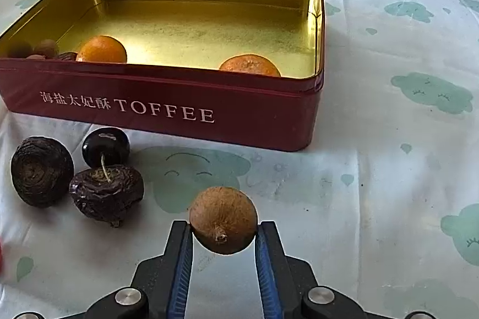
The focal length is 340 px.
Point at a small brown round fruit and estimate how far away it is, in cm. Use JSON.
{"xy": [223, 218], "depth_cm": 11.3}
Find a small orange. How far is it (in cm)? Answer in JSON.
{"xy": [101, 49], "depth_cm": 21.9}
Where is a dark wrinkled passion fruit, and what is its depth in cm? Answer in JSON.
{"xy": [42, 168], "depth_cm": 16.5}
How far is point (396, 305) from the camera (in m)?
0.130
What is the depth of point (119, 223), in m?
0.166
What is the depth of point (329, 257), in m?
0.150
